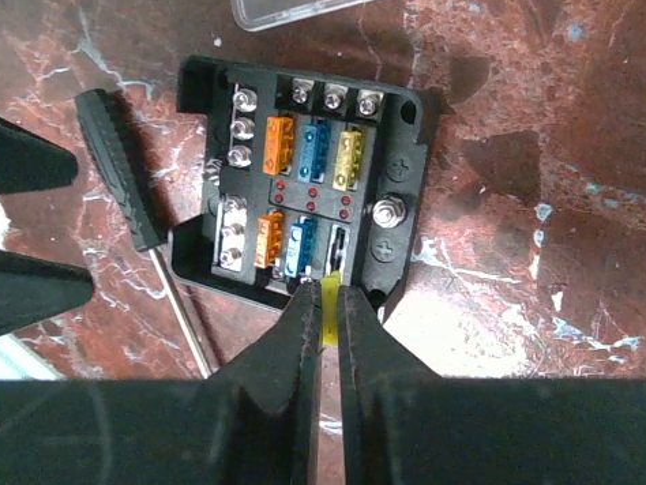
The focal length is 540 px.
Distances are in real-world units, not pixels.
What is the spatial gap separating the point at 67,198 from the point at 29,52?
0.070 m

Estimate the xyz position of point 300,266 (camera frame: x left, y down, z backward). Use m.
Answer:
(0.008, 0.008, -0.191)

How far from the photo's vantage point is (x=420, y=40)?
0.183 m

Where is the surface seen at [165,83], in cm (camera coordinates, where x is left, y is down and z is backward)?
(6.7, -6.8, -22.7)

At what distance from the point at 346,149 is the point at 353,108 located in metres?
0.018

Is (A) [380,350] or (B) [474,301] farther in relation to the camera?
(B) [474,301]

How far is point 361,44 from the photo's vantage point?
191 millimetres

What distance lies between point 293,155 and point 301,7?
1.93 inches

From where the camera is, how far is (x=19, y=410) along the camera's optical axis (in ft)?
0.110

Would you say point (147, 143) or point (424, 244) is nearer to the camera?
point (424, 244)

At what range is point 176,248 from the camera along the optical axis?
208 millimetres

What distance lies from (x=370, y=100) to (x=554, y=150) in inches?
2.50

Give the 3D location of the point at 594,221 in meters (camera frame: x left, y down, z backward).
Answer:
(-0.091, -0.007, -0.176)

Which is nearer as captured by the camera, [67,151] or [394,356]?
[394,356]

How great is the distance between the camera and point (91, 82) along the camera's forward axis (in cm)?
24.2

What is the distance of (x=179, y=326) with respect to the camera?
25.8 centimetres

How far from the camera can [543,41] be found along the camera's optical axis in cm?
16.8

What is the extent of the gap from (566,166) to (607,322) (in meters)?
0.056

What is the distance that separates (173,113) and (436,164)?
115 mm

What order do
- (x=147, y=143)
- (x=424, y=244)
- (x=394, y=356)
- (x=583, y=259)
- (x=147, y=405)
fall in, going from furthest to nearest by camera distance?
(x=147, y=143), (x=424, y=244), (x=583, y=259), (x=394, y=356), (x=147, y=405)

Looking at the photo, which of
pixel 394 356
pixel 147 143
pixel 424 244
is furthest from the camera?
pixel 147 143

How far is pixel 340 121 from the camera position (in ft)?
0.573

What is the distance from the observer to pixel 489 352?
20.1 cm
